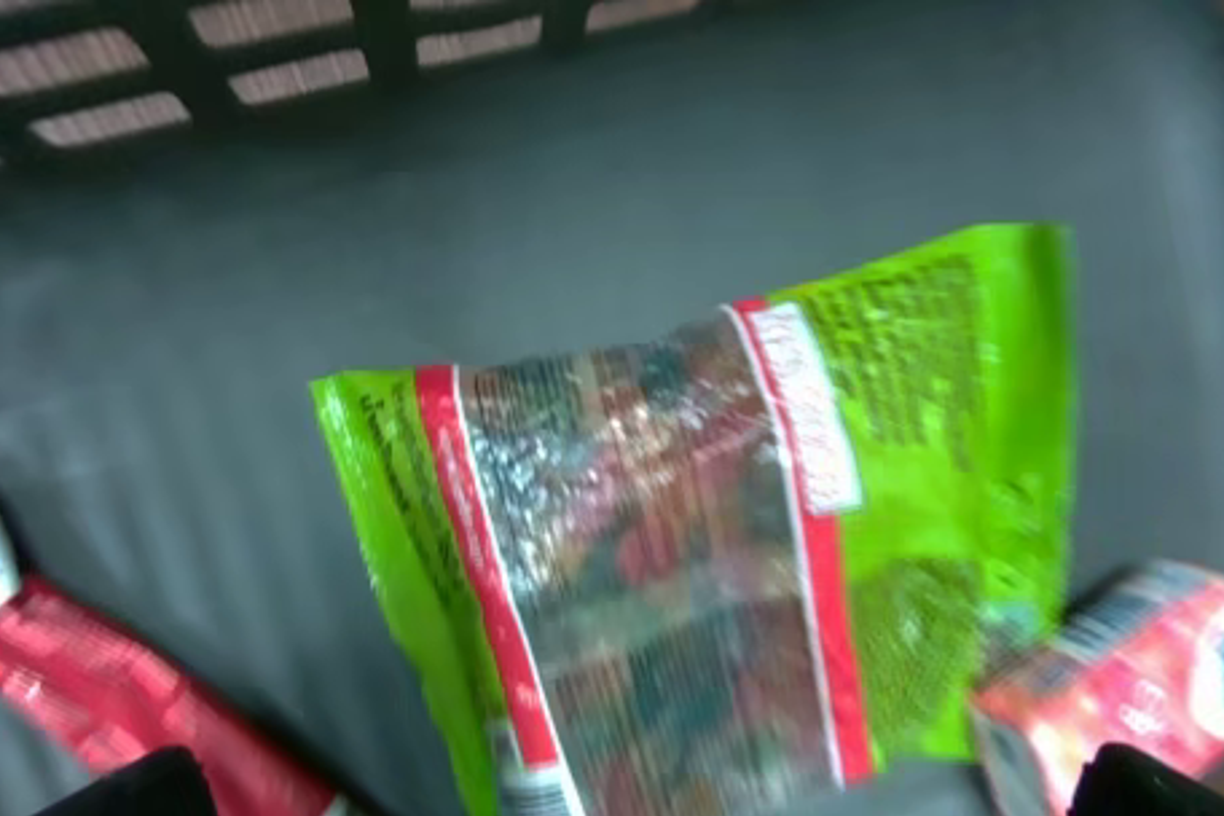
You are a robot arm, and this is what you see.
the green packet at pixel (x=709, y=527) span across: 16.5 cm
